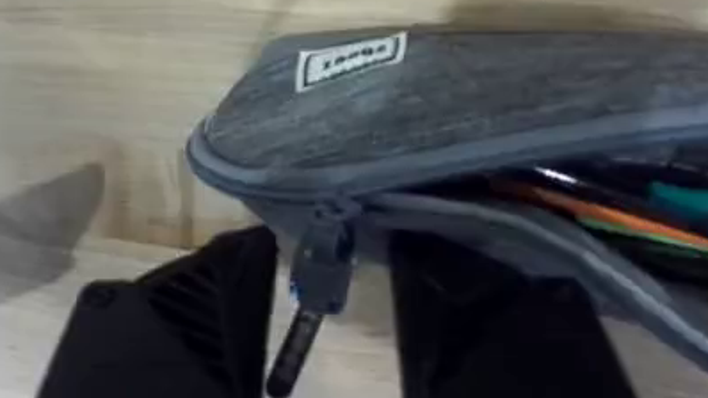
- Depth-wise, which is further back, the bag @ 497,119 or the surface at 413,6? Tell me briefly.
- I think the surface at 413,6.
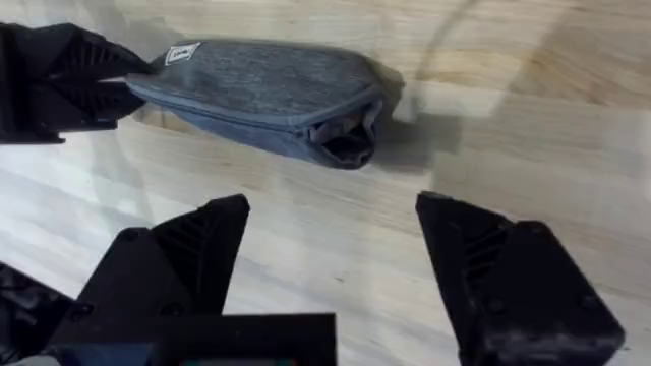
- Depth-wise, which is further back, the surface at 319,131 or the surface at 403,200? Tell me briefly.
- I think the surface at 403,200.
